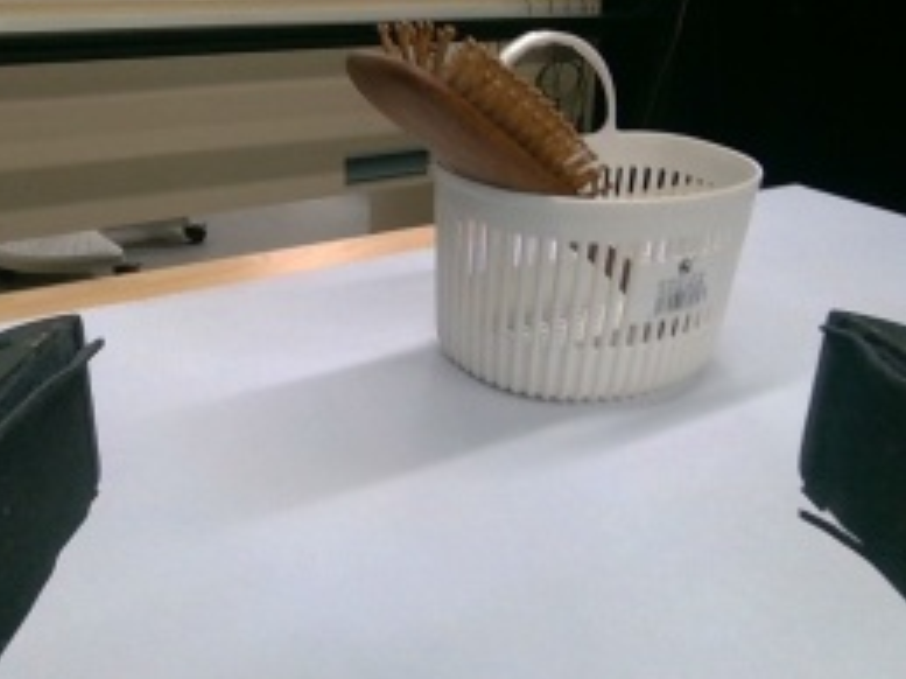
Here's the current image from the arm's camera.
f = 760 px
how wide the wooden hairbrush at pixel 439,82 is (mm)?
45 millimetres.
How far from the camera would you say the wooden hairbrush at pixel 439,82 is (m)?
0.295 metres.
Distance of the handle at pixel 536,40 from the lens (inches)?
15.0 inches.
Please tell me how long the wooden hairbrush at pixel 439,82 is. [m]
0.105 metres.
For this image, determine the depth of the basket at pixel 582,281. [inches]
12.9 inches.
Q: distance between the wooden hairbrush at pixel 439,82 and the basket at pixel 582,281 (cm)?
10.6 centimetres.
